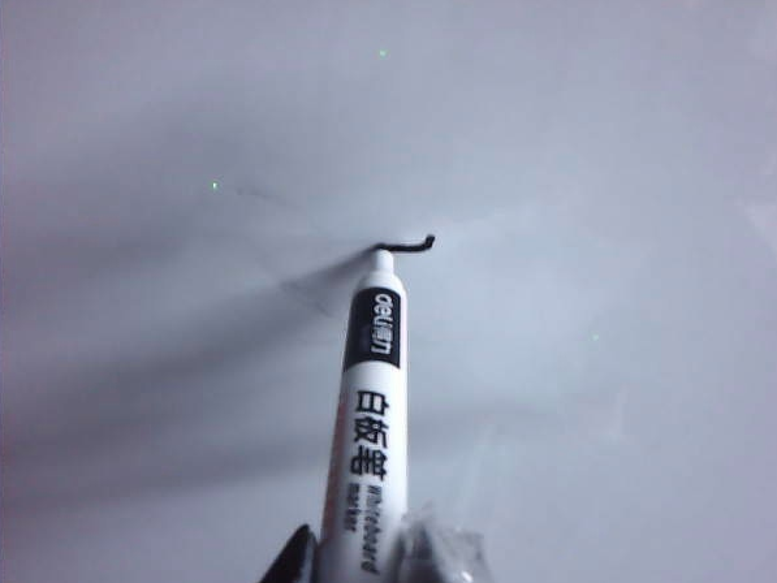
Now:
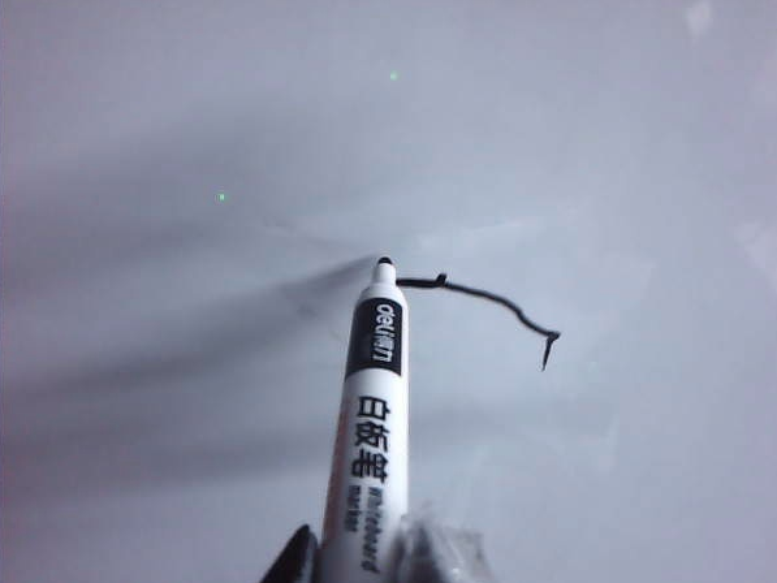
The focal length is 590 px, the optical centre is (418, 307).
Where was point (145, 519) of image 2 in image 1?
[145, 524]
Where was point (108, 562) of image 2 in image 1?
[110, 569]
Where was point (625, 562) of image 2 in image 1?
[636, 550]
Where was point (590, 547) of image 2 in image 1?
[599, 536]
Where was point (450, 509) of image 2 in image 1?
[455, 503]
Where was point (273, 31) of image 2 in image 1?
out of view
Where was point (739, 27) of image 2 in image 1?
out of view
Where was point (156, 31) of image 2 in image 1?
out of view
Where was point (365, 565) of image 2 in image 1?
on the gripper
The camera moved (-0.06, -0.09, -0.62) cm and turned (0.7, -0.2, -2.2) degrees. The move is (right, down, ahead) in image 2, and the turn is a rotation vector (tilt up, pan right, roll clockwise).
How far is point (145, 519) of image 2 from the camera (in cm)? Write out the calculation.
Same point in image 1: (145, 524)
Lens distortion: small
Without the rotation = (145, 524) rotated by (-0.7, 0.2, 2.2) degrees = (138, 521)
Shift in x = 138 - 145 = -7 px, too small to triangulate
Depth ≈ 29.3 cm
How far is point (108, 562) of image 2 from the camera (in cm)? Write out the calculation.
Same point in image 1: (110, 569)
Lens distortion: small
Without the rotation = (110, 569) rotated by (-0.7, 0.2, 2.2) degrees = (101, 565)
Shift in x = 101 - 108 = -7 px, too small to triangulate
Depth ≈ 32.0 cm
